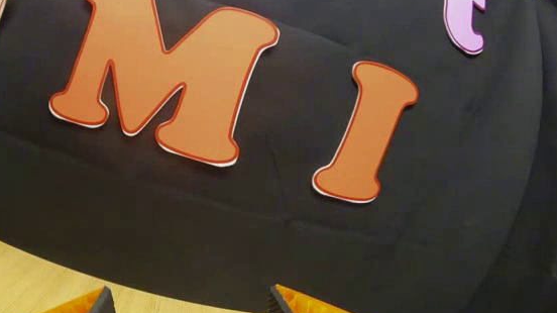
**Question:** Depth ordering question: the spot at (439, 30) in front of the spot at (5, 145) relative to the camera? (yes/no)
**Answer:** No.

**Question:** Depth ordering question: the spot at (157, 209) in front of the spot at (327, 249) relative to the camera? (yes/no)
**Answer:** Yes.

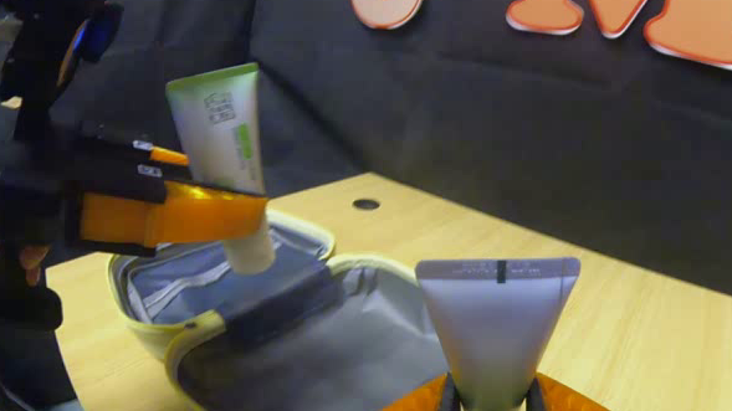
**Question:** Depth ordering question: the spot at (664, 30) in front of the spot at (277, 222) relative to the camera? (yes/no)
**Answer:** Yes.

**Question:** Depth ordering question: the spot at (690, 406) in front of the worktop at (680, 364) relative to the camera? (yes/no)
**Answer:** Yes.

